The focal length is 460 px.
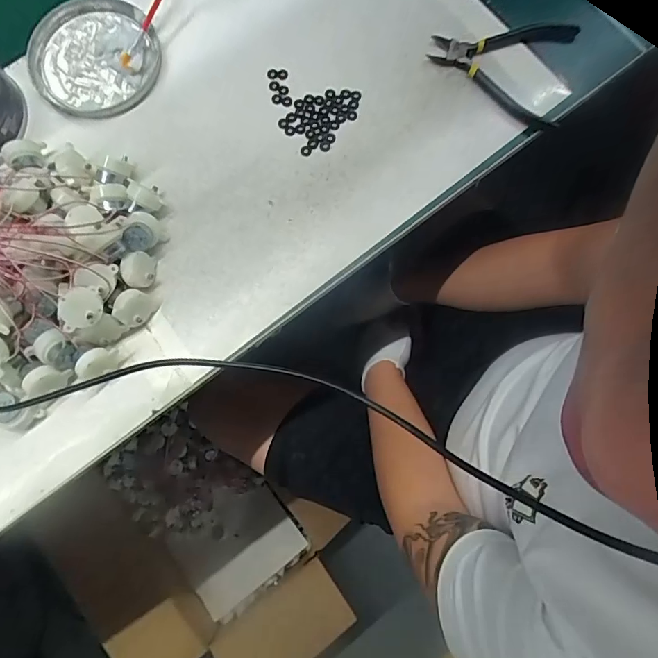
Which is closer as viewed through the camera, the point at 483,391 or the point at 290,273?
the point at 290,273

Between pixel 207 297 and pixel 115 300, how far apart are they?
3.07 inches

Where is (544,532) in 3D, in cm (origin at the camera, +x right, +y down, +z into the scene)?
(12.4, 11.8, 26.7)

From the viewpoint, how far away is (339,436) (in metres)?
0.600

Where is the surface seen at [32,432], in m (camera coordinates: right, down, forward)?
(-0.259, 0.091, 0.404)

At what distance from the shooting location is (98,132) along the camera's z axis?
44.9 centimetres

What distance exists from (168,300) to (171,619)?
0.750 m

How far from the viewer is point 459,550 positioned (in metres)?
0.340

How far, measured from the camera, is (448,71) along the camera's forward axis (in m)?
0.481

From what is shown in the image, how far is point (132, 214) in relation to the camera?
1.373 ft

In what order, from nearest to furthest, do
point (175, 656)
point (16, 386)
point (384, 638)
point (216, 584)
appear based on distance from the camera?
point (16, 386)
point (175, 656)
point (216, 584)
point (384, 638)

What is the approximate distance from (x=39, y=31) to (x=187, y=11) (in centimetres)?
17.4

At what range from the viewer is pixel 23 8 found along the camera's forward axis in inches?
27.40

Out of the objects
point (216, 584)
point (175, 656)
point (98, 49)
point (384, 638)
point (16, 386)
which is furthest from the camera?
point (384, 638)

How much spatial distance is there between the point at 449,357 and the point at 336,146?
0.300 metres

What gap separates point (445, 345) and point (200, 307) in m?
0.329

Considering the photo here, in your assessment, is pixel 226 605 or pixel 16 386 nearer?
pixel 16 386

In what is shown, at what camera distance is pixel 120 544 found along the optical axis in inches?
36.68

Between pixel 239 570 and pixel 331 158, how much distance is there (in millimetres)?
874

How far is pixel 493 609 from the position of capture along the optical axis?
263mm

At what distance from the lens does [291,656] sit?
2.766ft

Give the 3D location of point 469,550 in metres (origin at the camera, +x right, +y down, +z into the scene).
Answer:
(0.102, 0.160, 0.334)

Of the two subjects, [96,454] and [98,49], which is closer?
[96,454]
